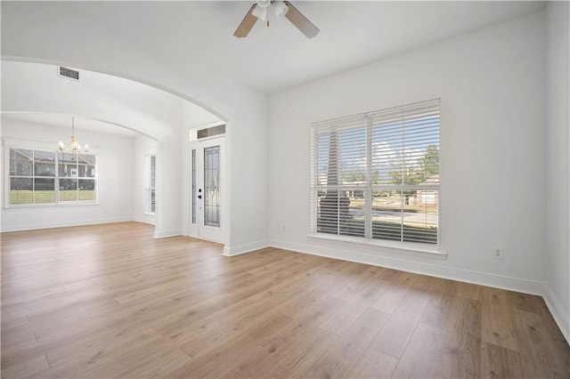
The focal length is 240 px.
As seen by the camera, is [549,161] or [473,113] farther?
[473,113]

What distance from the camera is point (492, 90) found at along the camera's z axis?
2.86 metres

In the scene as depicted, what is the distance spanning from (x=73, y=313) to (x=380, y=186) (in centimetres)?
386

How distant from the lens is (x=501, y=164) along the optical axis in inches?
111

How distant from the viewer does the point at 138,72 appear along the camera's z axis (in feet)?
10.1

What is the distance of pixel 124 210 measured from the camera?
8.76m

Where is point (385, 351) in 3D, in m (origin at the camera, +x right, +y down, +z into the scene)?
(0.70, 1.14, 1.71)

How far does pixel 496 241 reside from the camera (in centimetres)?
284

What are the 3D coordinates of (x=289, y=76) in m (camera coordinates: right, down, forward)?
(0.08, -1.93, 4.18)

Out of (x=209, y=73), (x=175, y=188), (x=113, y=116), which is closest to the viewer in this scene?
(x=209, y=73)

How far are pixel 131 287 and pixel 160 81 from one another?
105 inches

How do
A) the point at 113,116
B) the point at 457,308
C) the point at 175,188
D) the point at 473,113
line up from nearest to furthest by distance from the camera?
the point at 457,308, the point at 473,113, the point at 113,116, the point at 175,188

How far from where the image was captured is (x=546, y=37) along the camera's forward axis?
102 inches

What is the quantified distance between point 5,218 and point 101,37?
22.5 ft

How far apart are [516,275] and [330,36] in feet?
11.6

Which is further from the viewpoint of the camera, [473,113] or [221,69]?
[221,69]

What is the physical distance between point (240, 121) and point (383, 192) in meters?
2.74

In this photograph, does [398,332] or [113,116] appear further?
[113,116]

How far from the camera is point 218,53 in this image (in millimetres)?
3473

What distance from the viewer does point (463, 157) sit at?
3037 millimetres

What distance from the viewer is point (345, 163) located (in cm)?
404

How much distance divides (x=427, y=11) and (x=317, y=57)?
1.41 meters

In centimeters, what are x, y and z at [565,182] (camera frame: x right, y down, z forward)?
(240, -6, 209)
